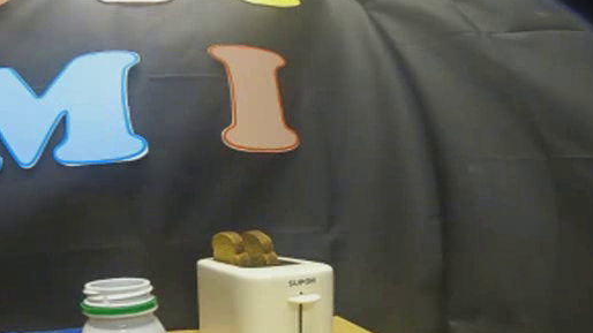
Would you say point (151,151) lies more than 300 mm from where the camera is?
Yes

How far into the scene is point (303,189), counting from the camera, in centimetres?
62.1 cm

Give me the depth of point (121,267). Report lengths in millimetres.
460 mm

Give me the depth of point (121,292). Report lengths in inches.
5.6 in

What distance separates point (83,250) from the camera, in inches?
17.3 in

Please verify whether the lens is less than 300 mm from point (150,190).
No

